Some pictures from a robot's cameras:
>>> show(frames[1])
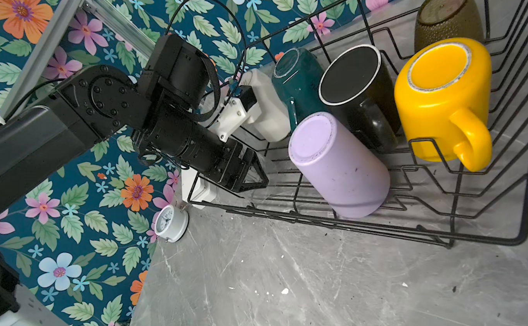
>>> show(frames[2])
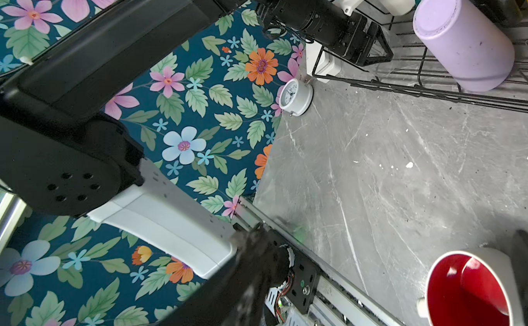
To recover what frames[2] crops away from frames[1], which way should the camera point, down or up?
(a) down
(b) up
(b) up

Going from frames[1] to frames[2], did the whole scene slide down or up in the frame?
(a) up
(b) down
(a) up

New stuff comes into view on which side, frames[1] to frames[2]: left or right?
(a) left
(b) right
(a) left

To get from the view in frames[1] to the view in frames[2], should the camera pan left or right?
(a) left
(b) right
(a) left

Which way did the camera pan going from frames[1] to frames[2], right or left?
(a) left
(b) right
(a) left

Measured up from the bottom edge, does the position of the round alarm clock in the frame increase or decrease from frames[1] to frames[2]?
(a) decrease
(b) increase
(b) increase

